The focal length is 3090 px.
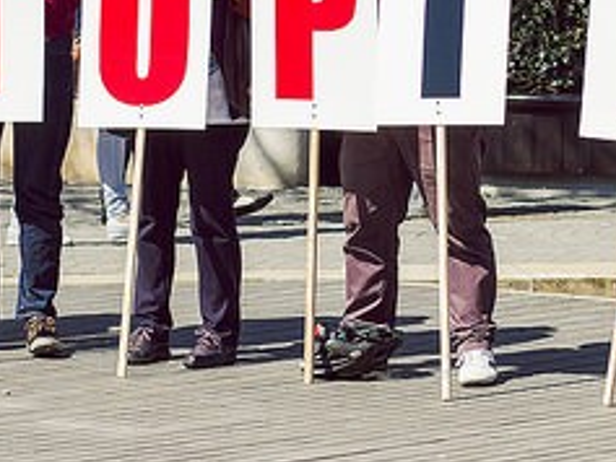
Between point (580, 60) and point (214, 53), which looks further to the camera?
point (580, 60)

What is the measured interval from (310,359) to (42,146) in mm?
1309

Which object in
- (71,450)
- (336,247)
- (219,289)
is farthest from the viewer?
(336,247)

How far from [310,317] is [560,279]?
2622mm

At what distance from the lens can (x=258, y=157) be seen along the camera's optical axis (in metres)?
15.7

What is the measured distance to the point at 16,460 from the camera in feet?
27.7

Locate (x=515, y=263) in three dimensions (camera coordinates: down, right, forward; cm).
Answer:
(13, 86, 1279)

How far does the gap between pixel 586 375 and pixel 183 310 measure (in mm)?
2192

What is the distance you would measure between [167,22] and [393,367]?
1369mm

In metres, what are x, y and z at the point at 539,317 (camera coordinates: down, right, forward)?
(0.32, 0.86, 11.46)

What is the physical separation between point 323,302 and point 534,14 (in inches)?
166

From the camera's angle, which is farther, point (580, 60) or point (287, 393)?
point (580, 60)

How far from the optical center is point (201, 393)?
9652mm

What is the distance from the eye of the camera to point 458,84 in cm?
968

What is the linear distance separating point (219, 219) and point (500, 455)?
2.05 m

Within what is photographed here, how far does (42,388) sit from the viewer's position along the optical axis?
977cm

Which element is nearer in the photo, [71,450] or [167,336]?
[71,450]

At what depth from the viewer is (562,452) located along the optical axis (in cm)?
856

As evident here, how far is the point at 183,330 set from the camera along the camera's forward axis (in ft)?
36.6

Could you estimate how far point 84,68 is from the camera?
33.6 ft

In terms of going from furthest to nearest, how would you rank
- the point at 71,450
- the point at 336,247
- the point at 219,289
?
the point at 336,247 > the point at 219,289 > the point at 71,450

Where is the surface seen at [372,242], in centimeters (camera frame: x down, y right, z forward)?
(4, 21, 998)

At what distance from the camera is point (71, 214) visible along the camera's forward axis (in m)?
15.0
